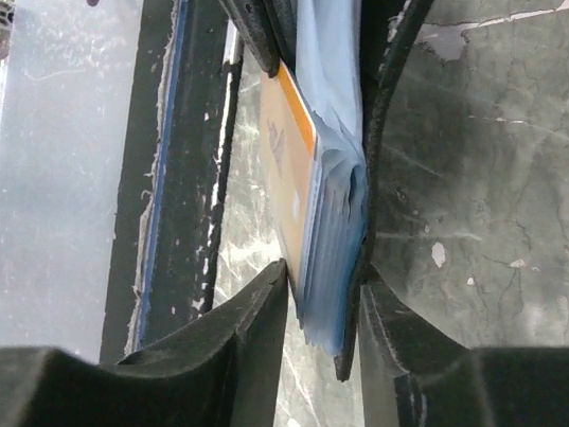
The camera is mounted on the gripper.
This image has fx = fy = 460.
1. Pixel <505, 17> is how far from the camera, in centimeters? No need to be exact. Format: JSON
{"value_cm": 15}
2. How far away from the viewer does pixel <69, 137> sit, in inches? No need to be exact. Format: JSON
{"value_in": 17}
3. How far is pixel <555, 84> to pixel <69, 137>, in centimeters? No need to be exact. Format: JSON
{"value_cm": 41}
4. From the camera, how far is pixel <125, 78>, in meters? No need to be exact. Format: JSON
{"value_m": 0.36}
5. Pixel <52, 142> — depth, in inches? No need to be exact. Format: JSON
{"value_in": 19}
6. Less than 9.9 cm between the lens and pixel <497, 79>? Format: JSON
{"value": false}
